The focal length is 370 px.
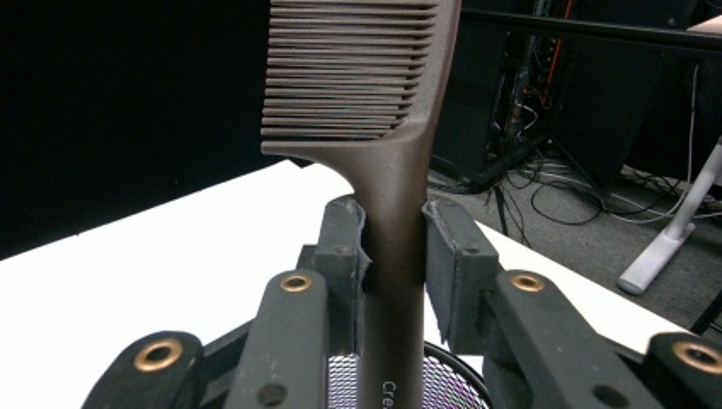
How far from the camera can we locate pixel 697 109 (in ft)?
4.15

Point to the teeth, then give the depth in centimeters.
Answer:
(348, 69), 9.7 centimeters

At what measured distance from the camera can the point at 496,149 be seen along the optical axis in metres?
1.64

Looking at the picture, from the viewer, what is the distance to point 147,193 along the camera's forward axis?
17.68 inches

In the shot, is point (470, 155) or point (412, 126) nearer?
point (412, 126)

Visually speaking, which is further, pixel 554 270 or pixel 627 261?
pixel 627 261

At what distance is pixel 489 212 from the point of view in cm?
149.9

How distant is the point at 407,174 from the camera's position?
0.314 feet

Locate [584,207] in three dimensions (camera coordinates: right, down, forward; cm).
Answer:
(92.0, 1.3, 150.8)

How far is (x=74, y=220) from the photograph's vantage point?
410mm

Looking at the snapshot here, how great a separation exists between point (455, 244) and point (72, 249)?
1.331 feet

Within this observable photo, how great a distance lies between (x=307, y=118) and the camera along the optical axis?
0.326 ft

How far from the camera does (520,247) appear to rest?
0.37 meters

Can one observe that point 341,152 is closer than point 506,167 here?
Yes

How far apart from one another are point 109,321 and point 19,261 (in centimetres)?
13.9

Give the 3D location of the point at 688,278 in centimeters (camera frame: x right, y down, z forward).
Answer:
(105.2, 24.0, 117.7)

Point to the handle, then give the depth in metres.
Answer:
[394,254], 0.097 metres

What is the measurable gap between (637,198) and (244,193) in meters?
1.70

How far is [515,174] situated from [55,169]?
1.71m
